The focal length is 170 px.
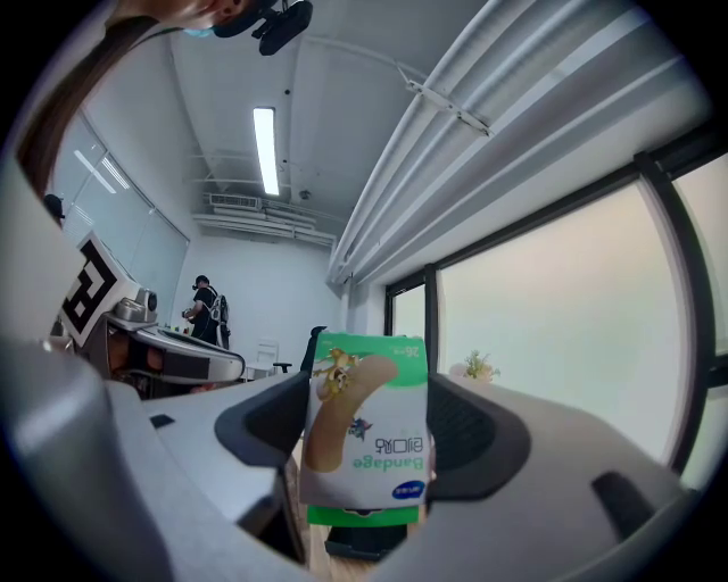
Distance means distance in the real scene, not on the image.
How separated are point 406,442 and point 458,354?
1422mm

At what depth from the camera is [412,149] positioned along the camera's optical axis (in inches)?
28.82

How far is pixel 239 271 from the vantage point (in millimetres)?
2736

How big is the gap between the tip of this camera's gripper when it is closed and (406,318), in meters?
2.015

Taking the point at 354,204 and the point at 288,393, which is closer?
the point at 288,393

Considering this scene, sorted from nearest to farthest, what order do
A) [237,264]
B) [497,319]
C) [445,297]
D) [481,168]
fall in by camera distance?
[481,168], [497,319], [445,297], [237,264]

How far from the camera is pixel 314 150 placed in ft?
6.051

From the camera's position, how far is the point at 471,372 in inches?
19.75

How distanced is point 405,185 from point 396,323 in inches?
68.36

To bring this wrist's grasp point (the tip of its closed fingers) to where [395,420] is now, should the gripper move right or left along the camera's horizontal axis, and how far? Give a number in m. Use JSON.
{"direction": "right", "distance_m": 0.022}

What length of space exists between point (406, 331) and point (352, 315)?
1222 mm

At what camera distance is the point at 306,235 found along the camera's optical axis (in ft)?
9.735

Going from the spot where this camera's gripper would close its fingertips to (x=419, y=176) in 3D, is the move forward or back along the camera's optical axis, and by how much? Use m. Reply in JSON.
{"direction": "forward", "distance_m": 0.758}

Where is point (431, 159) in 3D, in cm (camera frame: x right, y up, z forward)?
(34.1, 69.5, 74.7)

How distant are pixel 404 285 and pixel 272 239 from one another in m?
2.691

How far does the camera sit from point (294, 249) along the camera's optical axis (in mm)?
3167

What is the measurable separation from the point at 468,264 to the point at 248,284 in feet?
10.924

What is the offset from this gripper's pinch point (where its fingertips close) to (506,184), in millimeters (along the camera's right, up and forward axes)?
(698, 579, 522)

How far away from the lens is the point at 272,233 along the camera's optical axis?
2.792m

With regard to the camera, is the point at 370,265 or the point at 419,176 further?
the point at 370,265

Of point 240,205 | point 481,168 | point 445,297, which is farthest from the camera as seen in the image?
point 240,205

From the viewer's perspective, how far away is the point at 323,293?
10.555 feet

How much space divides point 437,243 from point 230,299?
3321mm

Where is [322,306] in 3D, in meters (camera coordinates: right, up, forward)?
(-0.843, -0.297, 3.162)

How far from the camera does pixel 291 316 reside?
2.934 m

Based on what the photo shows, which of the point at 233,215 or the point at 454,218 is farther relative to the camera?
the point at 233,215

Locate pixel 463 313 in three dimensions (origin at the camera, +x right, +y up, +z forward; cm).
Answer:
(76.1, -17.9, 124.8)
